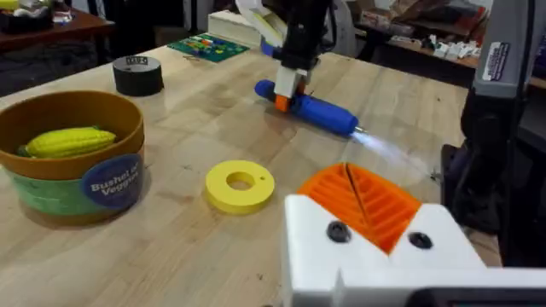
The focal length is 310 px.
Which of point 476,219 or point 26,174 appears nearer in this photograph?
point 26,174

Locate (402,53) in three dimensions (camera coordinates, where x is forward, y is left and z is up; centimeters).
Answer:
(171.9, -72.8, 57.2)

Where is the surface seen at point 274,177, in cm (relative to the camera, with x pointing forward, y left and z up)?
(43.9, -0.5, -3.0)

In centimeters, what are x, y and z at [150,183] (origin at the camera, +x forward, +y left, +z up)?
(39.9, 15.4, -3.5)

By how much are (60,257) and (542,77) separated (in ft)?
5.446

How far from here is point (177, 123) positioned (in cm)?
52.5

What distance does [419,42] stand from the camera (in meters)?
1.597

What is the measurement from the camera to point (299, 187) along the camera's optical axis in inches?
16.84

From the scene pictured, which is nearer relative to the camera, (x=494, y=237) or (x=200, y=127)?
(x=494, y=237)

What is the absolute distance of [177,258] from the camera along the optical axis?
31.6 cm

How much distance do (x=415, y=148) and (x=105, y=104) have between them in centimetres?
49.5

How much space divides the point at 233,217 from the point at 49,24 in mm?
1191

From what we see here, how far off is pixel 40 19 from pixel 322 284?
4.469 feet

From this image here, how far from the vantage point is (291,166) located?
465mm

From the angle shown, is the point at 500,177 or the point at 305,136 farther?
the point at 305,136

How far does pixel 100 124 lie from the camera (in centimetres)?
39.0

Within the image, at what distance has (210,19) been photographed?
3.122ft

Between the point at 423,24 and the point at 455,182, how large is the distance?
150.0cm

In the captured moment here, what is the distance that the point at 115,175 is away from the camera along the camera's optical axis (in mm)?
309

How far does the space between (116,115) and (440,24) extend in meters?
1.757

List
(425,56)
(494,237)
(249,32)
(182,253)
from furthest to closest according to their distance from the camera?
(425,56), (249,32), (494,237), (182,253)

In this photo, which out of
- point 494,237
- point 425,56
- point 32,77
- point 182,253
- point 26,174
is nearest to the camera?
point 26,174

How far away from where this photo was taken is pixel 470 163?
1.348 feet
